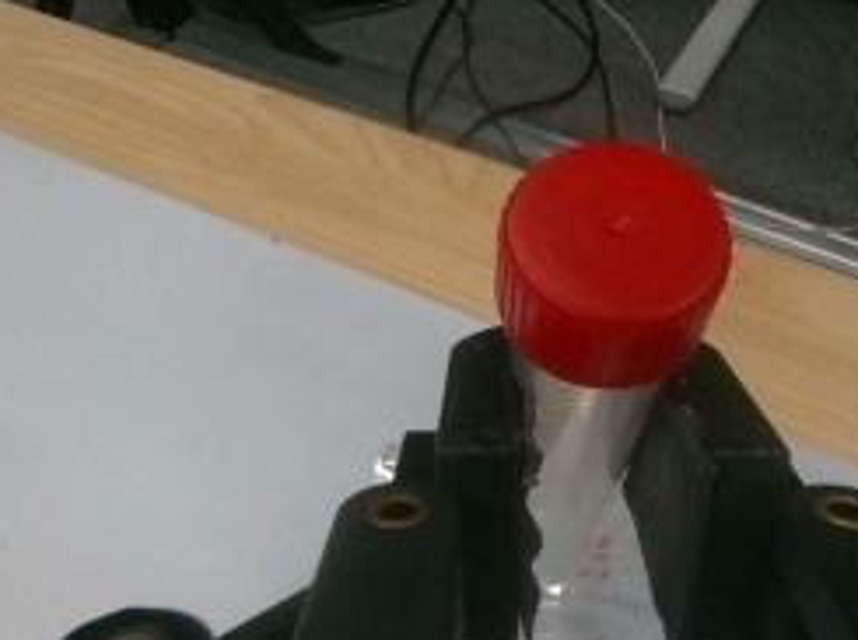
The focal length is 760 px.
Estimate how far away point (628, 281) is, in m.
0.054
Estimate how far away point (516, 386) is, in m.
0.082
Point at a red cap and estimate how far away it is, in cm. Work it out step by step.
Location: (614, 236)
Opposite edges: (614, 145), (614, 386)
Size in pixels = 386 - 145 = 241 px
Actual size ≈ 1.9 cm
Distance from the camera = focal length × actual size / size in pixels = 760 × 1.9 / 241 = 6.0 cm
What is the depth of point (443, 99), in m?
1.321
